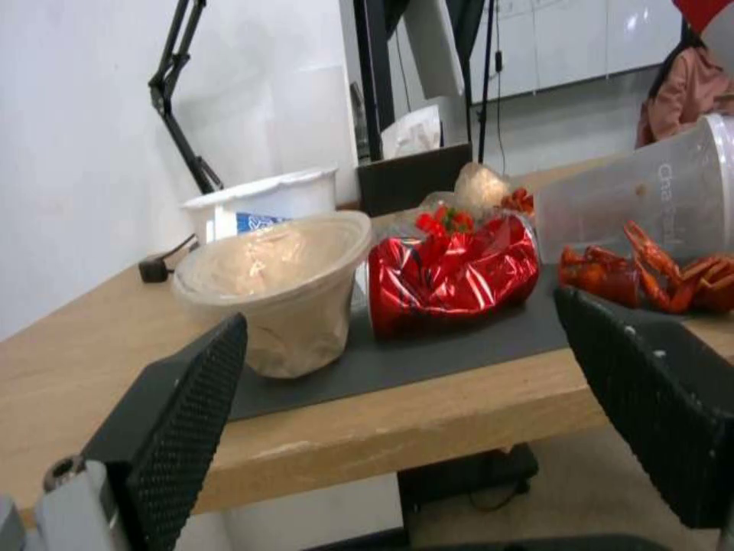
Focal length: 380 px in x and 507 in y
Ranking the red foil packet and the beige bowl near [266, 268] by depth, the farther comes out as the beige bowl.
The overall length of the red foil packet works out to 0.123 m.
